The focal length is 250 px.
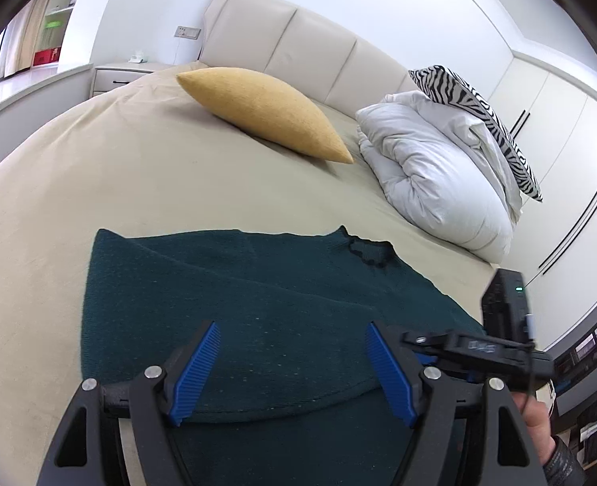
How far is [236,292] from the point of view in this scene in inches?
7.47

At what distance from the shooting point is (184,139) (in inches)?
13.68

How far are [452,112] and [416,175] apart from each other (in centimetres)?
22.7

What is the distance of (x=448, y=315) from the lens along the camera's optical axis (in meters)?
0.33

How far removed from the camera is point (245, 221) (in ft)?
0.90

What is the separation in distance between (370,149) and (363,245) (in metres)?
0.59

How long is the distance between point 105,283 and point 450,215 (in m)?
0.61

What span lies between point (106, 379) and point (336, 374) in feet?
0.56

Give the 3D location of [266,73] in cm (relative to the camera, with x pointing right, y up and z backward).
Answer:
(-18.4, 102.0, -120.1)

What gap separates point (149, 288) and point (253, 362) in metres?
0.09

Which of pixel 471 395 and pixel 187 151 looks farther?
pixel 187 151

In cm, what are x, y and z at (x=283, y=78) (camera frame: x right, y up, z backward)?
(-8.2, 99.7, -123.2)

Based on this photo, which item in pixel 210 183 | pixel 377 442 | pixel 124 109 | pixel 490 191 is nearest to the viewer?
pixel 377 442

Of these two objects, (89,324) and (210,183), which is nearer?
(89,324)

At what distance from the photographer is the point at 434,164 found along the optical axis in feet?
1.58

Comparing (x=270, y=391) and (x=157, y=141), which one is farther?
(x=157, y=141)

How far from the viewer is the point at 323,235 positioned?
1.065 ft

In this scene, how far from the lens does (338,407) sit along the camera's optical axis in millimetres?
162

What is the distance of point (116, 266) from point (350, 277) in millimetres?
245

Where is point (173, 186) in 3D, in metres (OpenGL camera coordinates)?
(-0.147, 0.069, -0.257)

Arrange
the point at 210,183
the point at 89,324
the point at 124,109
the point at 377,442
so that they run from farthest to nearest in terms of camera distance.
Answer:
1. the point at 124,109
2. the point at 210,183
3. the point at 377,442
4. the point at 89,324

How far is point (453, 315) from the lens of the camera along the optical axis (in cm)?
34.2

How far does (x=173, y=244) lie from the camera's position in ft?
0.64
